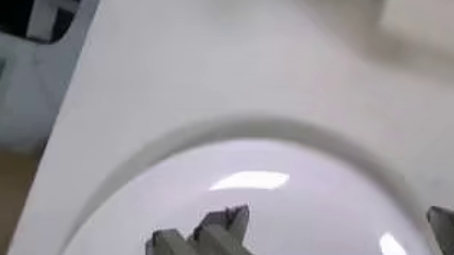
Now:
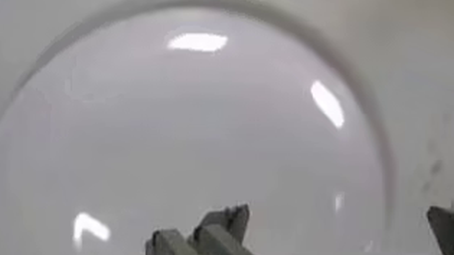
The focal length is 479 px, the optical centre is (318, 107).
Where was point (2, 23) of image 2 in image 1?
[59, 165]
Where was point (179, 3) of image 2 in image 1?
[227, 131]
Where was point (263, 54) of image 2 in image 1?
[312, 179]
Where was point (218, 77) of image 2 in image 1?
[268, 205]
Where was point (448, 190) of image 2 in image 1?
out of view
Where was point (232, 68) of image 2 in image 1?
[282, 195]
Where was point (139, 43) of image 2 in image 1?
[189, 178]
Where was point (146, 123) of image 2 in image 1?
out of view
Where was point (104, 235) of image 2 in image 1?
out of view
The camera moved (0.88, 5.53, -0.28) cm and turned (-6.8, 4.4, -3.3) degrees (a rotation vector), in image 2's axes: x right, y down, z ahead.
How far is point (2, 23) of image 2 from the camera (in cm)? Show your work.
Match in image 1: (59, 165)
Lens distortion: small
Corrected for the turn = (59, 165) rotated by (6.8, -4.4, 3.3) degrees = (10, 93)
Shift in y = 93 - 23 = 70 px
Pixels from centre = 93 - 107 = -14 px
Depth = (focal length * move down - pixels from centre * move ahead) / shift = (479 * 5.53 - (-14) * (-0.28)) / 70 = (2648.87 - 3.92) / 70 = 2644.95 / 70 = 37.8 cm
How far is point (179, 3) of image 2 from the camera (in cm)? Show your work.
Match in image 1: (227, 131)
Lens distortion: small
Corrected for the turn = (227, 131) rotated by (6.8, -4.4, 3.3) degrees = (188, 68)
Shift in y = 68 - 3 = 65 px
Pixels from centre = 68 - 107 = -39 px
Depth = (focal length * move down - pixels from centre * move ahead) / shift = (479 * 5.53 - (-39) * (-0.28)) / 65 = (2648.87 - 10.92) / 65 = 2637.95 / 65 = 40.6 cm
